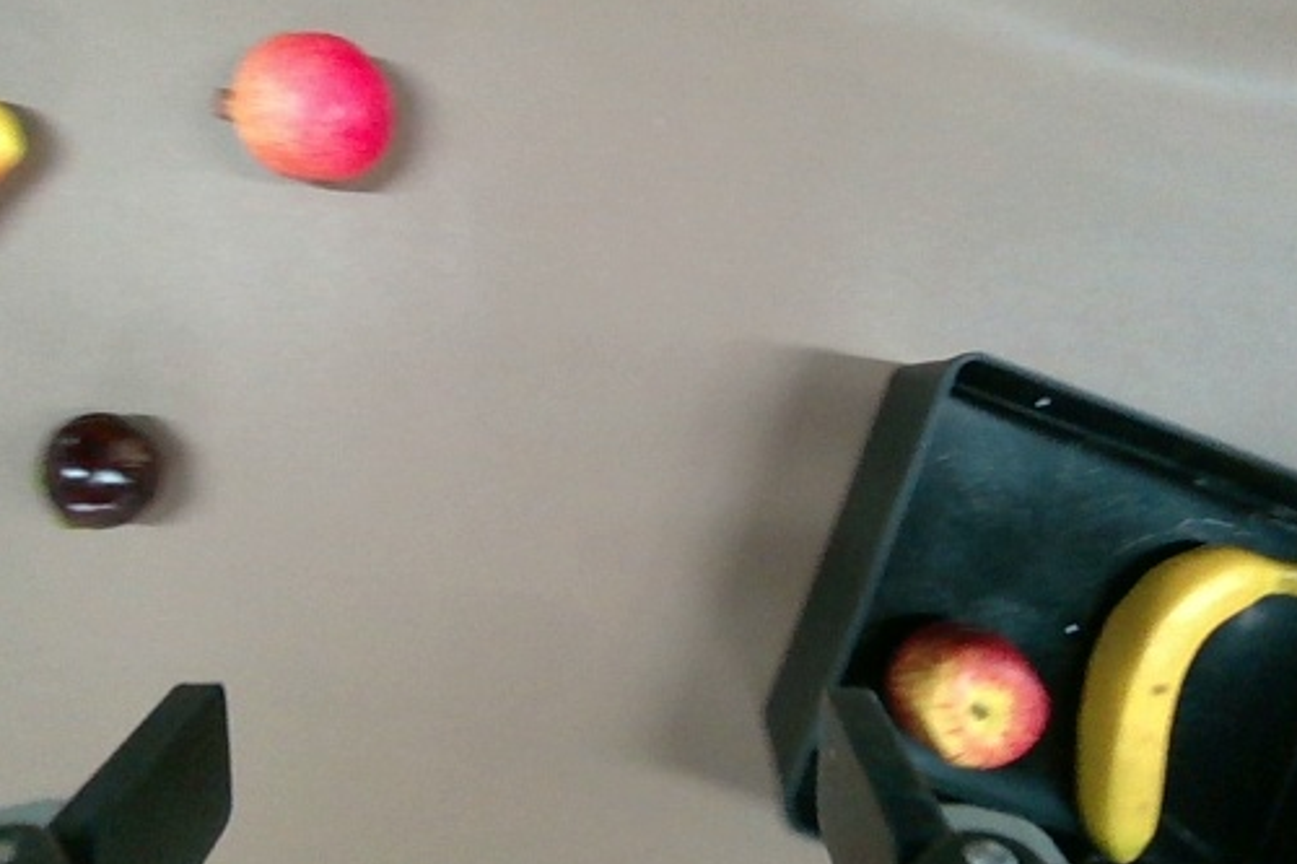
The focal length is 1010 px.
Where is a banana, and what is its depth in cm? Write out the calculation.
Pixel: (1191, 592)
Edge pixels: (1079, 804), (1248, 552)
Apparent size = √((1248 - 1079)² + (804 - 552)²) = 303 px
Physical size ≈ 16.7 cm
Depth = focal length × physical size / apparent size = 1010 × 16.7 / 303 = 55.7 cm
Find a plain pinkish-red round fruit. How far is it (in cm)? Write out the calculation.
Pixel: (309, 102)
Edge pixels: (240, 70), (388, 145)
Apparent size = √((388 - 240)² + (145 - 70)²) = 166 px
Physical size ≈ 7.9 cm
Depth = focal length × physical size / apparent size = 1010 × 7.9 / 166 = 48.1 cm
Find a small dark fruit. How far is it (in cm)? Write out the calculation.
Pixel: (102, 463)
Edge pixels: (42, 470), (159, 470)
Apparent size = 159 - 42 = 117 px
Physical size ≈ 5.7 cm
Depth = focal length × physical size / apparent size = 1010 × 5.7 / 117 = 49.2 cm
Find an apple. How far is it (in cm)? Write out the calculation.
Pixel: (961, 691)
Edge pixels: (931, 746), (1006, 640)
Apparent size = √((1006 - 931)² + (746 - 640)²) = 130 px
Physical size ≈ 6.7 cm
Depth = focal length × physical size / apparent size = 1010 × 6.7 / 130 = 52.1 cm
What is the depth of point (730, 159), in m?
0.56
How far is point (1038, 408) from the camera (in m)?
0.54
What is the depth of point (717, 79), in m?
0.55
